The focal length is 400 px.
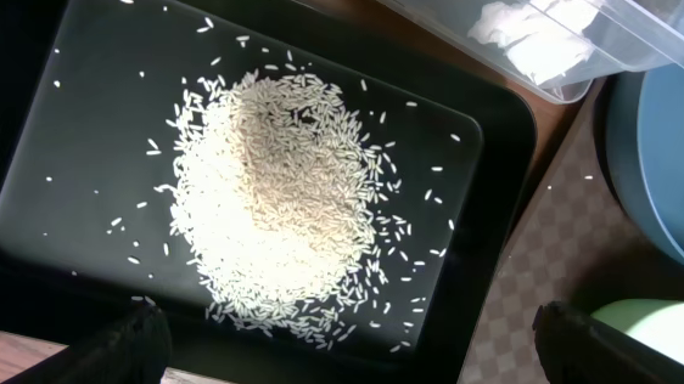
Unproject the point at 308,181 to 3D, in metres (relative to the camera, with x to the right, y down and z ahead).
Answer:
(-0.019, -0.006, 0.232)

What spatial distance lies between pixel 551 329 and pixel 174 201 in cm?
19.5

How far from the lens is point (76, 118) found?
21.1 cm

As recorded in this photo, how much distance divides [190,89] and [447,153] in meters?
0.156

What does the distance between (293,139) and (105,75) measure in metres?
0.106

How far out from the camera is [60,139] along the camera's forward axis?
8.29 inches

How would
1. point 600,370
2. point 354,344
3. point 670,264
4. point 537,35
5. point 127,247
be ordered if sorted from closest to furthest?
point 600,370 → point 537,35 → point 127,247 → point 354,344 → point 670,264

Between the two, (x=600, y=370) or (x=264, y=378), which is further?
(x=264, y=378)

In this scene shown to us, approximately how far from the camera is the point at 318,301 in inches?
9.37

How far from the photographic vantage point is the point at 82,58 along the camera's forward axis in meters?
0.210

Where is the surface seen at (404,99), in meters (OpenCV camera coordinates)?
(0.038, -0.057, 0.240)

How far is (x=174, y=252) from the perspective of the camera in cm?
22.3

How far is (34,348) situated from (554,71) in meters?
0.326

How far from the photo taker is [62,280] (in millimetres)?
215

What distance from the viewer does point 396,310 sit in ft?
0.809

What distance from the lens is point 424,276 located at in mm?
248

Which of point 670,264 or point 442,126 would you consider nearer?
point 442,126

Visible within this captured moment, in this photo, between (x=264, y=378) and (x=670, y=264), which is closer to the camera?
(x=264, y=378)

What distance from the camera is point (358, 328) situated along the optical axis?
24.3 cm

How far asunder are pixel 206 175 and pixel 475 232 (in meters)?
0.162

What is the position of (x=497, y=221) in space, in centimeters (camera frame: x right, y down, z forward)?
(8.9, 1.7, 22.6)

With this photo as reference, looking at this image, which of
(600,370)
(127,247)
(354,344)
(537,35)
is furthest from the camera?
(354,344)

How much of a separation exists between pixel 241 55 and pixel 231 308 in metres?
0.145
